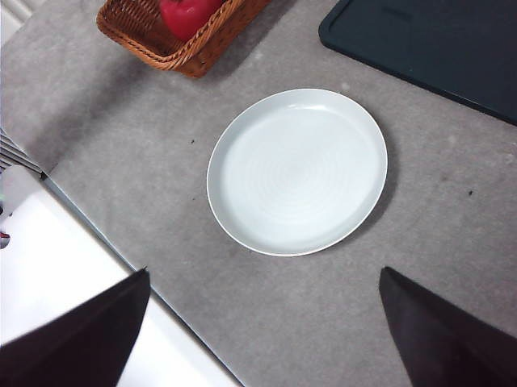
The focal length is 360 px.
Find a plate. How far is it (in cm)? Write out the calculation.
Position in the image: (218, 145)
Endpoints: (207, 172), (387, 172)
Apparent span = 387 - 207 = 180 px
Physical span ≈ 18.5 cm
Depth = focal length × physical span / apparent span = 360 × 18.5 / 180 = 37.0 cm
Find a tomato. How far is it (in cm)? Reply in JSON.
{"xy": [187, 14], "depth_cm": 44.5}
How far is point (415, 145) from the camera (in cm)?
35.3
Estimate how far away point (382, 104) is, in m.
0.381
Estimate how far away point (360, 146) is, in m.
0.365
